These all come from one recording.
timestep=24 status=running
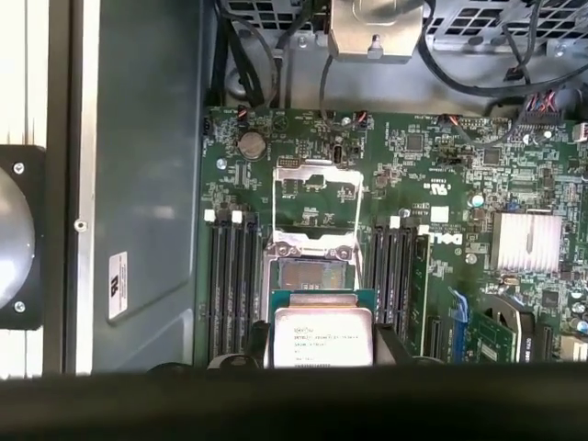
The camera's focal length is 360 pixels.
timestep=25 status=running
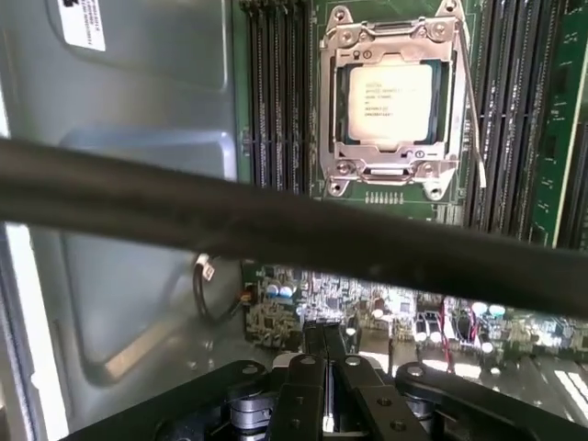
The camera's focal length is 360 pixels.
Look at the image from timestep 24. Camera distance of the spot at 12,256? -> Approximately 28.8 cm.
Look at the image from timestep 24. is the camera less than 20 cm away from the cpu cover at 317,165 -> No
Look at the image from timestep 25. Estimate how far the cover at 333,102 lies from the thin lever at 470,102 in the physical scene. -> They're about 7.2 cm apart.
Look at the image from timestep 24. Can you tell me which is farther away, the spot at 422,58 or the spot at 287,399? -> The spot at 422,58 is the more distant one.
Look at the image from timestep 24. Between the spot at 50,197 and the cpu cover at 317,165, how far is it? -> approx 15.5 cm
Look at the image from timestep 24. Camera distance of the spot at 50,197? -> Approximately 13.3 cm.
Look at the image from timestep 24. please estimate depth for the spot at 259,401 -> The spot at 259,401 sits about 8.4 cm away.
